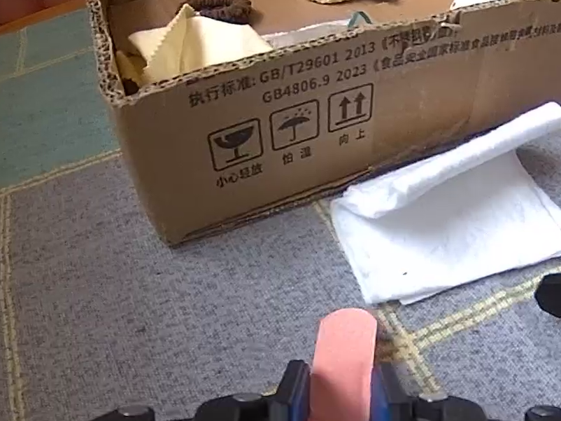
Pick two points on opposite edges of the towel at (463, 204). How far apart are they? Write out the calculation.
True size ≈ 5.3 cm
Edges: (441, 153), (493, 274)
Apparent size = √((493 − 441)² + (274 − 153)²) = 132 px
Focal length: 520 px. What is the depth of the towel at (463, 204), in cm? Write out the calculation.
Depth = focal length × true size / apparent size = 520 × 5.3 / 132 = 20.9 cm
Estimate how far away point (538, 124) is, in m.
0.206
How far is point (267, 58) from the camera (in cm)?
16.5
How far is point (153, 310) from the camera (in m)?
0.194
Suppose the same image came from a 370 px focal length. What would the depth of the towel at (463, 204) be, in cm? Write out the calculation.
Depth = focal length × true size / apparent size = 370 × 5.3 / 132 = 14.9 cm
